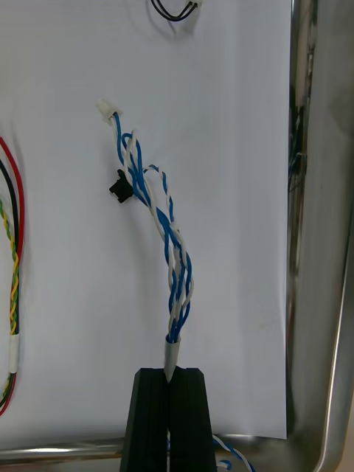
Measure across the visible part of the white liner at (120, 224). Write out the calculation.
True span: about 12.4 cm
Edges: (26, 224), (286, 224)
Apparent span = 286 - 26 = 260 px
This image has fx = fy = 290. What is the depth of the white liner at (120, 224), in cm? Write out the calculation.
Distance = focal length * true span / apparent span = 290 * 12.4 / 260 = 13.8 cm
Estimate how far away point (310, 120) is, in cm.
12.1
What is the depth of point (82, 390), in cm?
16.6
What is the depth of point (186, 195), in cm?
13.5
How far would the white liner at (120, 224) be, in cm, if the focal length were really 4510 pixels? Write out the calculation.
Distance = focal length * true span / apparent span = 4510 * 12.4 / 260 = 215.1 cm
